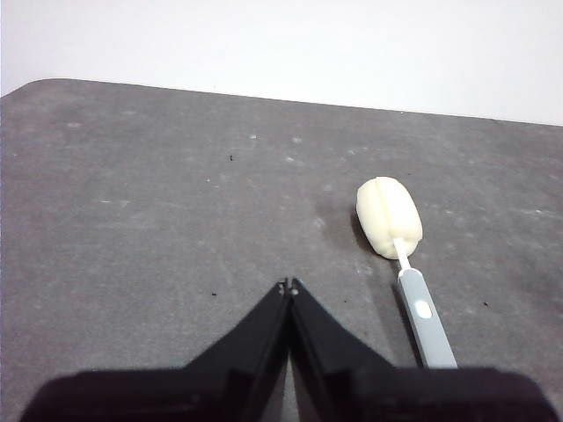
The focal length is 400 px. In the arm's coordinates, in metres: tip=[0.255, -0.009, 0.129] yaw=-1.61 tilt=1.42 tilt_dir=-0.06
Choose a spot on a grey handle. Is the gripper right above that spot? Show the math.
Grey handle: at (435, 349)
Going straight down, the gripper lands: below the picture
Error right in the picture ≈ 0.106 m
Error up in the picture ≈ 0.077 m
Picture right, in the arm's axes = (cos(yaw), sin(yaw)) = (cos(-1.61), sin(-1.61)) = (-0.039, -0.999)
Picture up, in the arm's axes = (-sin(yaw), cos(yaw)) = (0.999, -0.039)
Move = error right * picture right + error up * picture up = 0.106 * (-0.039, -0.999) + 0.077 * (0.999, -0.039) = (0.073, -0.109) m
Target = tip + move = (0.255, -0.009) + (0.073, -0.109) = (0.328, -0.118) m
Distance to move = sqrt(0.073^2 + (-0.109)^2) = 0.131 m
Lined up (within 0.02 m)? 0.131 >= 0.02, so no
